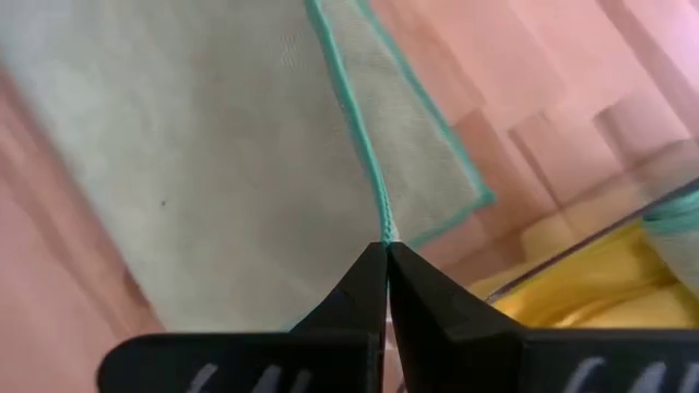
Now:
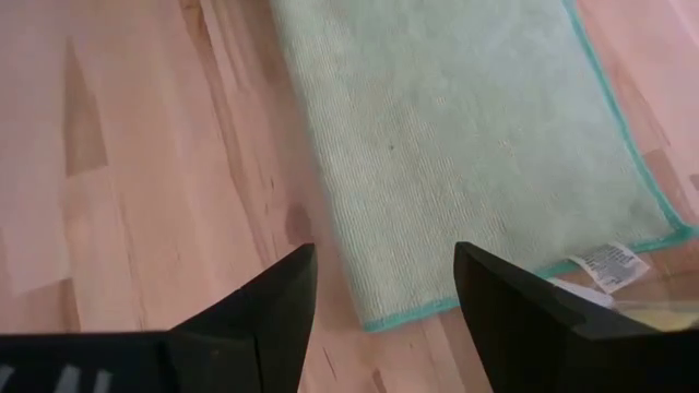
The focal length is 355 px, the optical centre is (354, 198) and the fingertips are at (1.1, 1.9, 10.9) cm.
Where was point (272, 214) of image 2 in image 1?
[108, 281]
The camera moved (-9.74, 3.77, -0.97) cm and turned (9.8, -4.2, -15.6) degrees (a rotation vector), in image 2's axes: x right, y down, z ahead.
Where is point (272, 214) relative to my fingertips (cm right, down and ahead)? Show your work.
Match in image 1: (108, 281)
Lens distortion: small
Without the rotation = (108, 281) rotated by (-9.8, 4.2, 15.6) degrees = (115, 275)
Parallax in x = 115 - 272 = -157 px
Pixels from centre = 115 - 354 = -239 px
Depth = (focal length × move right - pixels from centre × move ahead) / parallax = (355 × (-9.74) - (-239) × (-0.97)) / (-157) = (-3457.7 - 231.83) / (-157) = -3689.53 / (-157) = 23.5 cm
Right of the camera = (x - centre x) × depth / focal length = (272 - 354) × 23.5 / 355 = -5.4 cm
Down from the camera = (y - centre y) × depth / focal length = (214 - 198) × 23.5 / 355 = 1.1 cm
Offset = (right, down, depth) - fingertips = (-5.4, 1.1, 23.5) - (1.1, 1.9, 10.9) = (-6.5, -0.8, 12.6) cm
Would closing now pinch that exact spot? no
